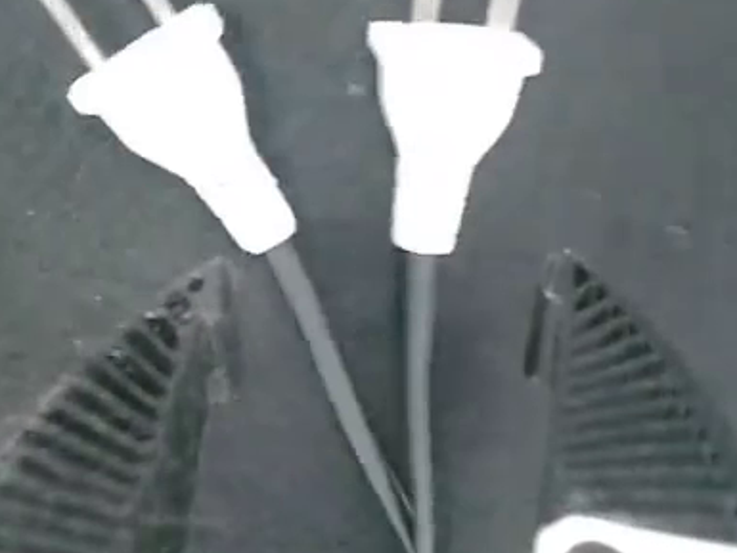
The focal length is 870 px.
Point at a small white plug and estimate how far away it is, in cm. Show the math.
Pixel: (450, 77)
Edges: (382, 104), (521, 87)
Size in pixels = sqrt((521 - 382)^2 + (104 - 87)^2) = 140 px
Physical size ≈ 2.4 cm
Depth = focal length * physical size / size in pixels = 870 * 2.4 / 140 = 14.9 cm
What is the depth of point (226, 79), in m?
0.134
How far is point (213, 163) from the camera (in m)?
0.139
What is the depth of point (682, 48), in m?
0.150
